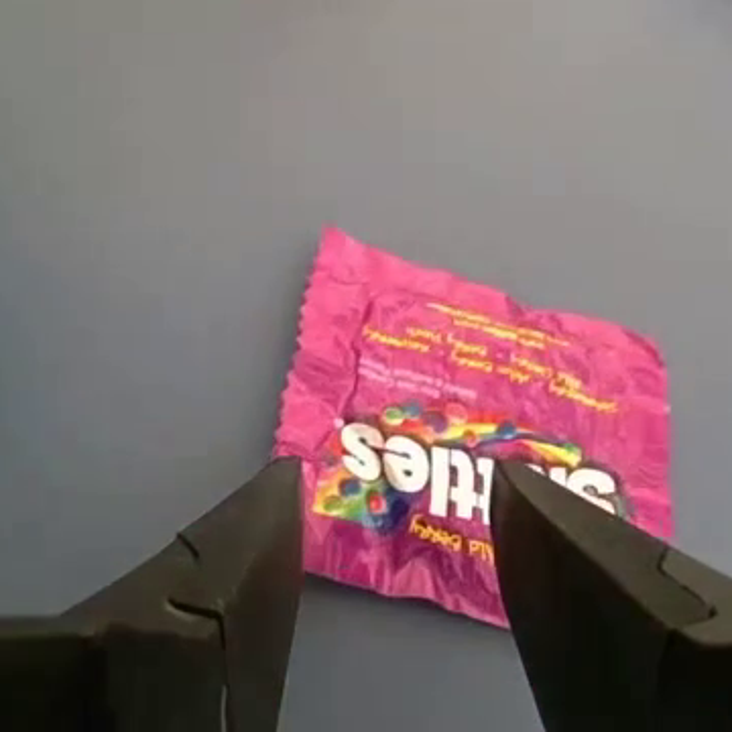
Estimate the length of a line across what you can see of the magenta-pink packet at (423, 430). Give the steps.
True span ≈ 8.4 cm
Edges: (285, 390), (669, 503)
Span in pixels = √((669 - 285)² + (503 - 390)²) = 400 px
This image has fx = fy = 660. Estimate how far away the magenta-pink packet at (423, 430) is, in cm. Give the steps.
Distance = focal length × true span / span in pixels = 660 × 8.4 / 400 = 13.9 cm
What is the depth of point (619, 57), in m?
0.197
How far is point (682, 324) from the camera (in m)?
0.160
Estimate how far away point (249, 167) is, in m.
0.150
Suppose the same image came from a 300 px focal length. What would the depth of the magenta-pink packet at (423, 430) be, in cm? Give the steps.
Distance = focal length × true span / span in pixels = 300 × 8.4 / 400 = 6.3 cm
